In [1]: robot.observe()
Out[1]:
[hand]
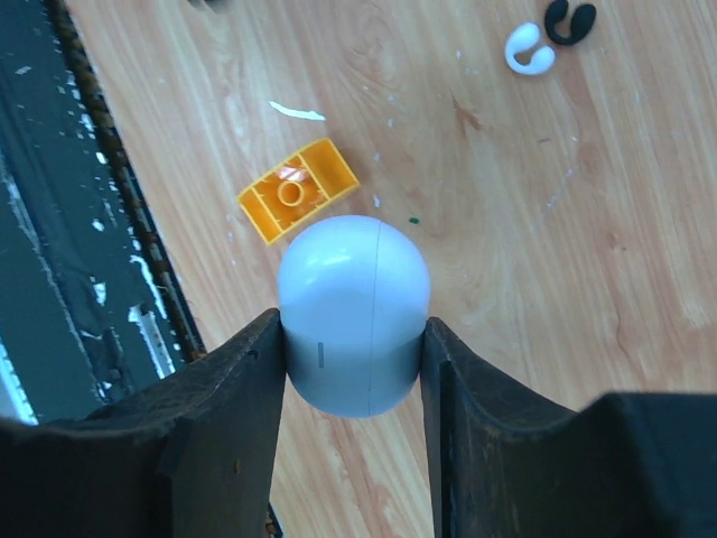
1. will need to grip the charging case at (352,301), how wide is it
38 mm
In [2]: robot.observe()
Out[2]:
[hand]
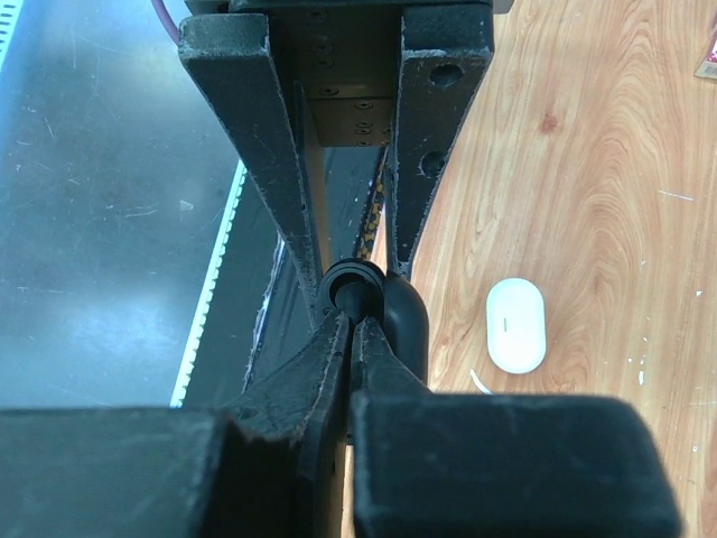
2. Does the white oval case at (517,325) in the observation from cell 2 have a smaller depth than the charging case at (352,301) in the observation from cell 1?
no
